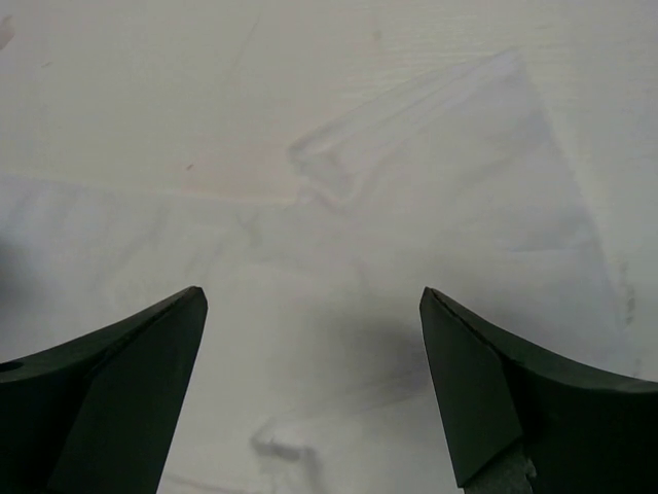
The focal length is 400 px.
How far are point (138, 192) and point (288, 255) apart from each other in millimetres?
147

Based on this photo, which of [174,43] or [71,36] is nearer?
[174,43]

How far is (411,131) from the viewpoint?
0.873 feet

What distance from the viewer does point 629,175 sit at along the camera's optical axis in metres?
0.228

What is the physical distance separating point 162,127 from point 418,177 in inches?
8.37

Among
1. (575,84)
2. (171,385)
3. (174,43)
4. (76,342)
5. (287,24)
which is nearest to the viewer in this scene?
(76,342)

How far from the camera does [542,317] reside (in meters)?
0.243

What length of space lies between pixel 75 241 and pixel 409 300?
0.301 metres

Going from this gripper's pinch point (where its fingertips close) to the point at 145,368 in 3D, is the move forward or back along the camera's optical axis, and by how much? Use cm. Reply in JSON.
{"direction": "back", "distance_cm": 4.7}

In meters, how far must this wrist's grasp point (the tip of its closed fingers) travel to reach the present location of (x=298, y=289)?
0.145

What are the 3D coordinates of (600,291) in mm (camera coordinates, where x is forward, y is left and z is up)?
(233, -159, -23)

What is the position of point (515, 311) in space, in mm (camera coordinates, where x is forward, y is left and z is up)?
(248, -115, -36)

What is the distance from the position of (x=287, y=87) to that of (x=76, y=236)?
234 mm

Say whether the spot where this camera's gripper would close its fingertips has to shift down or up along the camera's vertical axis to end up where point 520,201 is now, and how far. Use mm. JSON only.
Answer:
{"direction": "up", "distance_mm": 48}

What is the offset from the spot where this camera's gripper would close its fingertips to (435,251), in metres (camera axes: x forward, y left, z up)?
(0.113, -0.075, 0.018)

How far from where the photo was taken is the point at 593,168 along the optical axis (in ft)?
0.766

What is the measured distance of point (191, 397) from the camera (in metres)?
0.324

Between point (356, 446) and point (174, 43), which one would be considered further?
point (174, 43)

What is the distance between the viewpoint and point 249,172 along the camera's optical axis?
0.998 ft

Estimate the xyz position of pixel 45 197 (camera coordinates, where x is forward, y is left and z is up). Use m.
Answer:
(0.372, 0.265, 0.052)

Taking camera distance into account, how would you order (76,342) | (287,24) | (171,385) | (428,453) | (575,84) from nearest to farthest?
(76,342), (171,385), (575,84), (428,453), (287,24)

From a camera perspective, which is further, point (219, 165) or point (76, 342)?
point (219, 165)

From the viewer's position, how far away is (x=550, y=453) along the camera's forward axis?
65 mm

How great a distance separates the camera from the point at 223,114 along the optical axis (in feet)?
1.019

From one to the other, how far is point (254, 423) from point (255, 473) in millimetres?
39

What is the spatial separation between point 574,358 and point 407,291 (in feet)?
0.347

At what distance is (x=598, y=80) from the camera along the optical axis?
0.760ft
